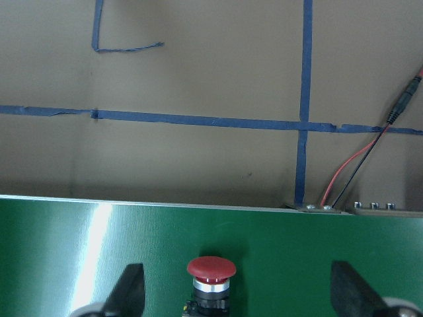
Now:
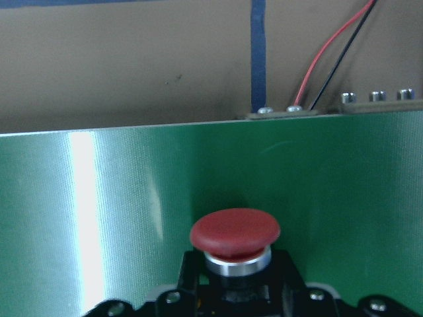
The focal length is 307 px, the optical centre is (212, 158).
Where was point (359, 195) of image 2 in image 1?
[361, 263]
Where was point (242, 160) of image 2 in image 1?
[295, 234]
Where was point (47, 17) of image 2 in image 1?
[173, 130]
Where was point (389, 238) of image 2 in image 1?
[379, 291]
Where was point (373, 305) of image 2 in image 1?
on the gripper
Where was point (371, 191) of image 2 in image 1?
[368, 261]
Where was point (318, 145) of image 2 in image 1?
[339, 230]
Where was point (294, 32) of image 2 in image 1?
[324, 155]
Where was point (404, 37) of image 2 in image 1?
[393, 165]
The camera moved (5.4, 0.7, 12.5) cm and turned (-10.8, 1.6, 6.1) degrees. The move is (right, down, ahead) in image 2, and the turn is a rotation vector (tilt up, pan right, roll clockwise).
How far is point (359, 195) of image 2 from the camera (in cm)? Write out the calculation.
Match in image 1: (361, 263)
Lens distortion: small
With the camera's turn undone = (361, 263) rotated by (10.8, -1.6, -6.1) degrees = (352, 186)
Disparity in y = 186 - 195 = -9 px, too small to triangulate
Depth ~ 15.5 cm
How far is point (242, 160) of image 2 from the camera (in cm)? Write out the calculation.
Match in image 1: (295, 234)
Lens distortion: small
With the camera's turn undone = (295, 234) rotated by (10.8, -1.6, -6.1) degrees = (288, 166)
Disparity in x = 288 - 242 = 46 px
Pixels from centre = 288 - 212 = 76 px
Depth = (focal length * move right - pixels from centre * move ahead) / disparity = (307 * 5.4 - 76 * 12.5) / 46 = (1657.8 - 950) / 46 = 707.8 / 46 = 15.4 cm
